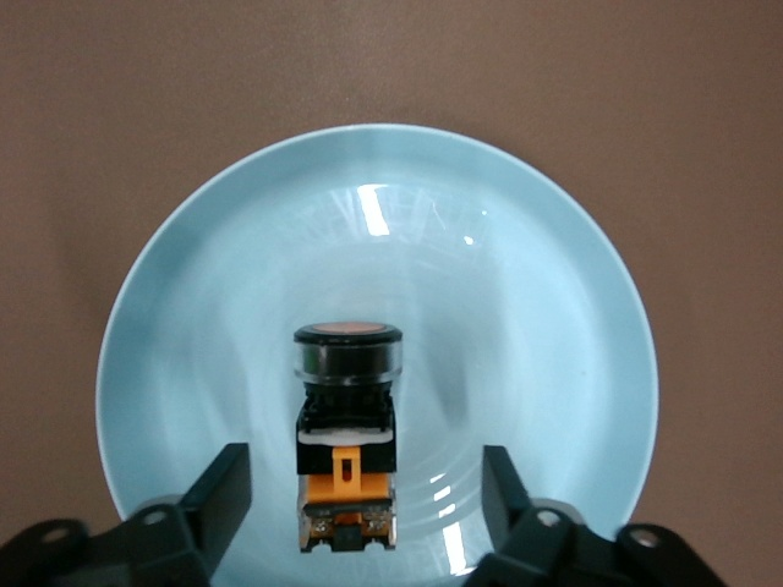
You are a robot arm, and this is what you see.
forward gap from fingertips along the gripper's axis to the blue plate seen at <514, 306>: 0.015 m.
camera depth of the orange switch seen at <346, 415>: 0.138 m.
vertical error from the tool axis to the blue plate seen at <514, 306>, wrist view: 0.058 m up.
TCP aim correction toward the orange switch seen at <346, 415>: 0.004 m to the left, 0.030 m up.
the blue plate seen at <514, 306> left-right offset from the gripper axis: 0.054 m to the right.
